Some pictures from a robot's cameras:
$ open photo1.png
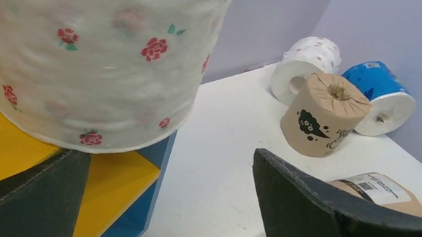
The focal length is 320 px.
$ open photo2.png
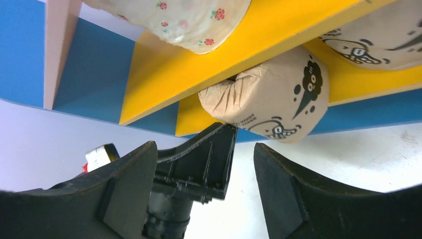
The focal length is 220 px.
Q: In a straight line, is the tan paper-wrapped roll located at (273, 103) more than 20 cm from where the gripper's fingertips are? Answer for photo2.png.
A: no
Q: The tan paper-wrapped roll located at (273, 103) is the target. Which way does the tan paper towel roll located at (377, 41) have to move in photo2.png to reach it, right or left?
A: left
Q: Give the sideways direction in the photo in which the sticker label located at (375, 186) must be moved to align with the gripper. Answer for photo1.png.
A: left
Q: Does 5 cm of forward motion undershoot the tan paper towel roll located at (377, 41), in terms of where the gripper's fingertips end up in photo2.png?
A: yes
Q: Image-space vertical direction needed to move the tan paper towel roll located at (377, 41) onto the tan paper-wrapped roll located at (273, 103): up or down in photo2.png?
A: down
